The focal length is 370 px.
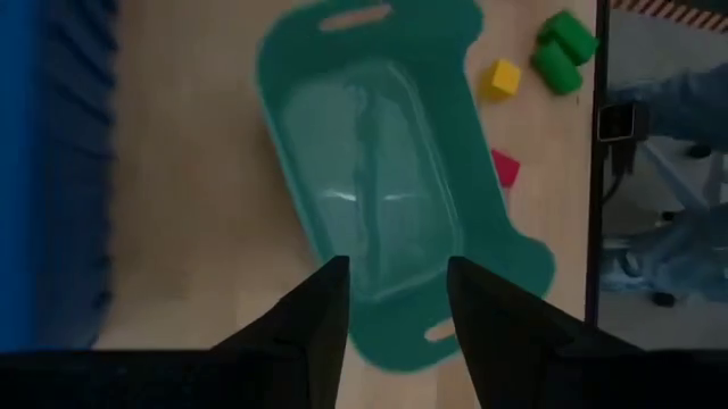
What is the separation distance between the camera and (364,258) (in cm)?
37.7

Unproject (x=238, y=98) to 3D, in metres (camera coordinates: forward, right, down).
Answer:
(0.346, -0.121, -0.104)

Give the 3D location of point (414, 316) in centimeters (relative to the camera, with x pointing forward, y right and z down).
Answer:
(35.5, 4.6, 10.4)

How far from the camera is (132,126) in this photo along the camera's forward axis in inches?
12.71

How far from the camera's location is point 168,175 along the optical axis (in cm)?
33.1

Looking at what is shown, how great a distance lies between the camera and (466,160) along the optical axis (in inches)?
14.14

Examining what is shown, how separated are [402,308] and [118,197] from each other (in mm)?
280

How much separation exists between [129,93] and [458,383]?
1.463ft

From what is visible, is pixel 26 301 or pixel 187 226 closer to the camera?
pixel 26 301

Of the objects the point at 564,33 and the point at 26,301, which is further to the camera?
the point at 564,33

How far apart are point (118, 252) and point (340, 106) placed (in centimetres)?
24.2

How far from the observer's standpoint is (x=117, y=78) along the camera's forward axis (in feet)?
1.047

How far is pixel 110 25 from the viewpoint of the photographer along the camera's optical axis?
0.306m

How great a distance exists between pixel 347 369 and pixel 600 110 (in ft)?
1.387

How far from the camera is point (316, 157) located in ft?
1.177

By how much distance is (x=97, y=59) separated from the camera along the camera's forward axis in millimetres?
269

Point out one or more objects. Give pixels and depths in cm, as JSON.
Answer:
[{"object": "teal tray", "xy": [375, 170], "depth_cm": 37.6}]
